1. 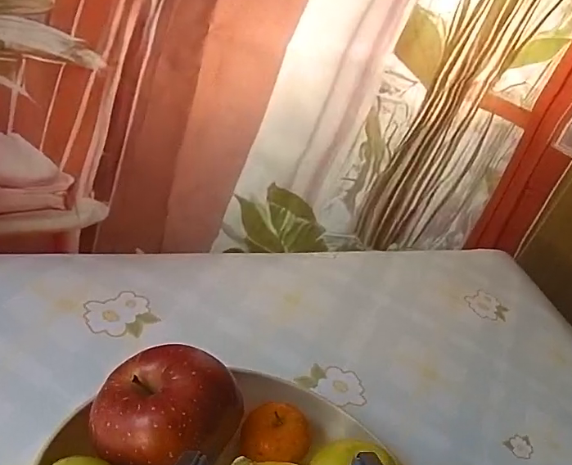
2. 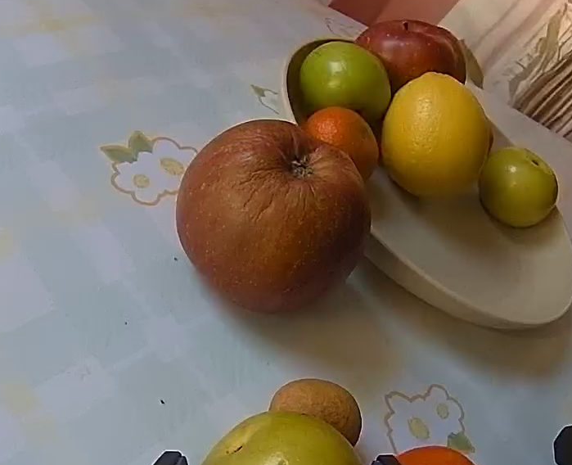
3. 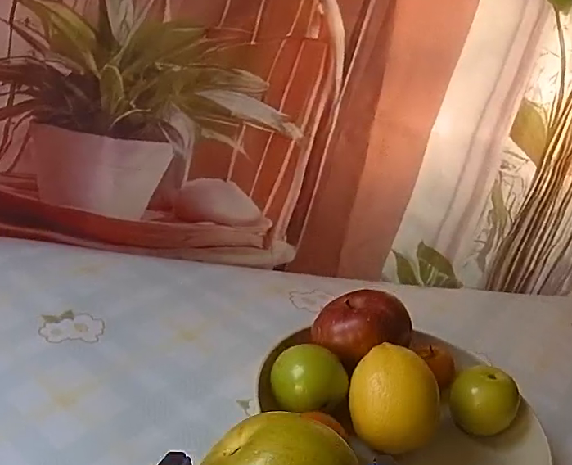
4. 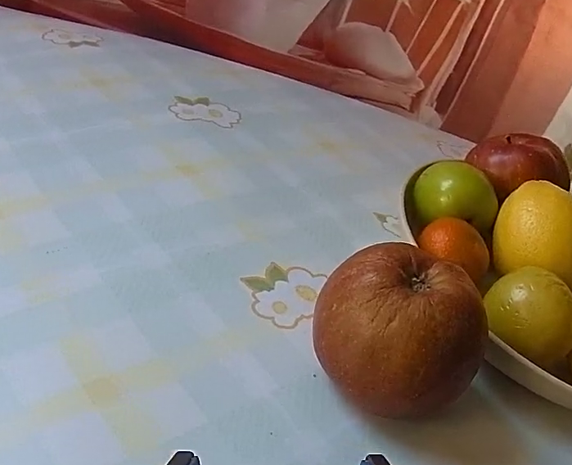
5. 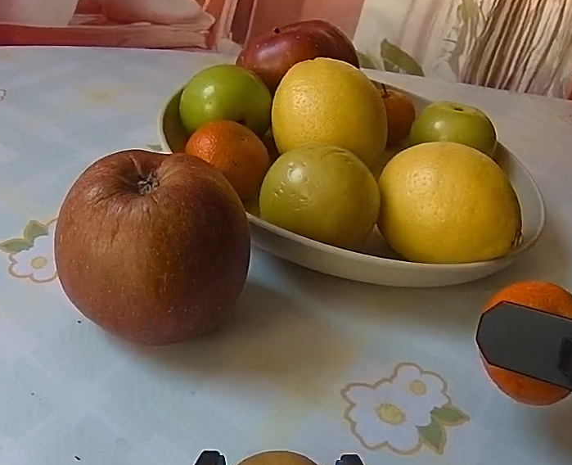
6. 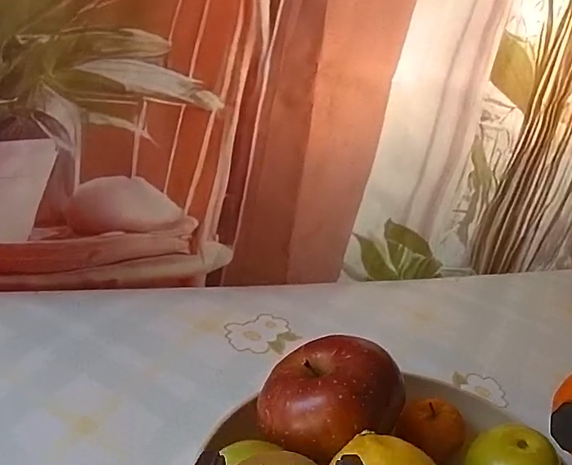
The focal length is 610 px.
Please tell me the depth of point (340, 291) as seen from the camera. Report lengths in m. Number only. 0.432
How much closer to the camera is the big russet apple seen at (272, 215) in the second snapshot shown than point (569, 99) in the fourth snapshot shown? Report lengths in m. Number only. 0.393
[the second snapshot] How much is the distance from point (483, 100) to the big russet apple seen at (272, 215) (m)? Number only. 0.378
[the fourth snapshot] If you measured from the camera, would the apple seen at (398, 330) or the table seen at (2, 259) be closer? apple
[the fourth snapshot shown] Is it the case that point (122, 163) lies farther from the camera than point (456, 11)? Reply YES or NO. NO
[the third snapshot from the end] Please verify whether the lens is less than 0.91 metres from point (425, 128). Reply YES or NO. YES
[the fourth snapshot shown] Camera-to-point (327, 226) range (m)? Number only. 0.319
